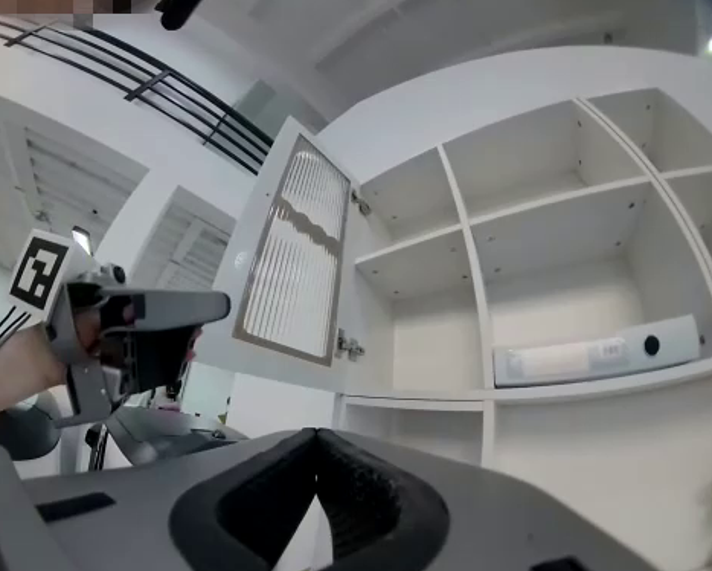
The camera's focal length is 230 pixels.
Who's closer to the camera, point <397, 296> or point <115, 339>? point <115, 339>
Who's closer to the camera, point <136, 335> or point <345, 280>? point <136, 335>
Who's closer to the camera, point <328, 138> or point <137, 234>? point <137, 234>
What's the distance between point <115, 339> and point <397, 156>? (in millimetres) 1263 millimetres
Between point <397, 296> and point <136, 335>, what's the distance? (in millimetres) 645 millimetres
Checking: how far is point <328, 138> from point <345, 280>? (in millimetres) 1868 millimetres
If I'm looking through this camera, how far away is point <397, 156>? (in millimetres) 1103 millimetres
